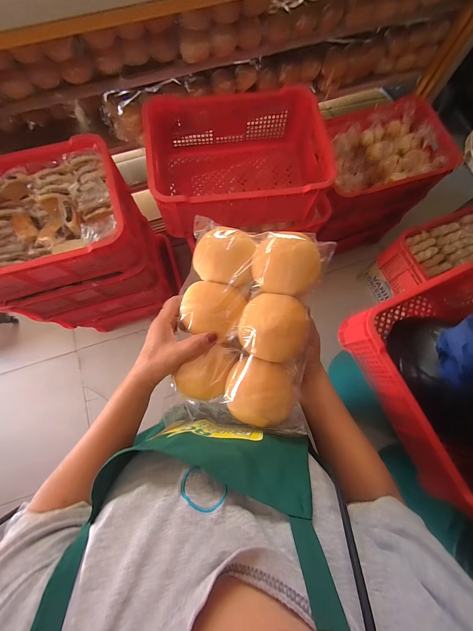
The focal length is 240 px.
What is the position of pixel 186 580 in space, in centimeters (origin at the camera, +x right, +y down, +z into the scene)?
(-3.2, 17.0, 15.6)

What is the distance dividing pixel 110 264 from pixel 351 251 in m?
1.243

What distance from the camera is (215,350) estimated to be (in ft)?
1.037

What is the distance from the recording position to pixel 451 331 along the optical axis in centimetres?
48.9

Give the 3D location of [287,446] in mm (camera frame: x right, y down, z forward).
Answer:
(58, 149, 275)

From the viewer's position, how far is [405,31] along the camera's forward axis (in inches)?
35.49

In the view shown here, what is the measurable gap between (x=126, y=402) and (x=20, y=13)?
94.8 centimetres

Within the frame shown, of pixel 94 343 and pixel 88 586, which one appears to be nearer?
pixel 88 586

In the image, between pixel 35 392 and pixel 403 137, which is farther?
pixel 35 392

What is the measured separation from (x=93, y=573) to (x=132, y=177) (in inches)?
49.56

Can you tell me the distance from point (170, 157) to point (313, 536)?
1.072m

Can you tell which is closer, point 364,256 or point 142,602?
point 142,602

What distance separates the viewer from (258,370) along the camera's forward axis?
293 millimetres

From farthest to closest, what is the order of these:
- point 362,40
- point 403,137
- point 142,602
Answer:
point 403,137 > point 362,40 > point 142,602

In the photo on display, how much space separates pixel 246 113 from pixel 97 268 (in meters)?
0.701

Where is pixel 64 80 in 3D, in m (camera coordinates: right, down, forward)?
(-0.494, -0.676, 0.697)

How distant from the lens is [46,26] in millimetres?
605

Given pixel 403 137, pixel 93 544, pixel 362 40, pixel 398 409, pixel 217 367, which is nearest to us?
pixel 93 544

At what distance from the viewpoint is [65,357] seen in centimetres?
129.6

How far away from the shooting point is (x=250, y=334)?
0.293 m

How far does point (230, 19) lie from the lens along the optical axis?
675mm

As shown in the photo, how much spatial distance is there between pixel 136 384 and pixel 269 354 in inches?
6.71

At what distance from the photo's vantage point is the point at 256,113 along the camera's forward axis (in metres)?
0.808
